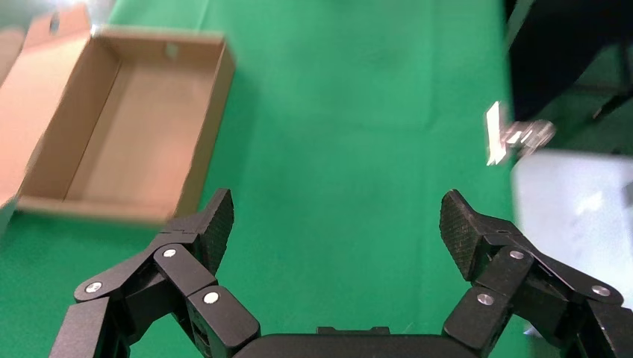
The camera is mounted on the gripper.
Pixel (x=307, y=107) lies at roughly 0.43 meters from the camera.
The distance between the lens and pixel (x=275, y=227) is 0.37 meters.
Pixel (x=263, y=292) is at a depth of 0.35 meters.
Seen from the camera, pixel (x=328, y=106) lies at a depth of 0.43 meters.
